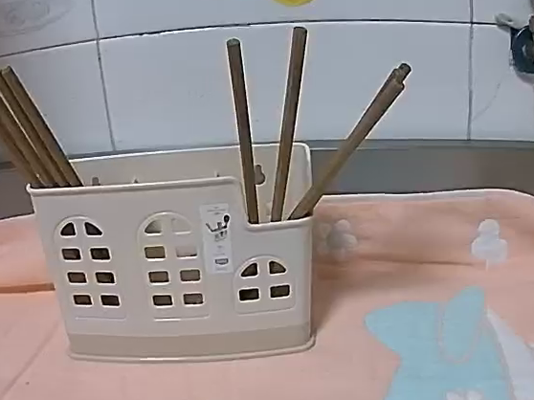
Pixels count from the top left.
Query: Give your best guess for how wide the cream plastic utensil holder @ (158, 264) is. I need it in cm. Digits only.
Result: 18.8
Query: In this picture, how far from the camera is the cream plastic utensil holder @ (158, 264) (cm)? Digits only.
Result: 40.4
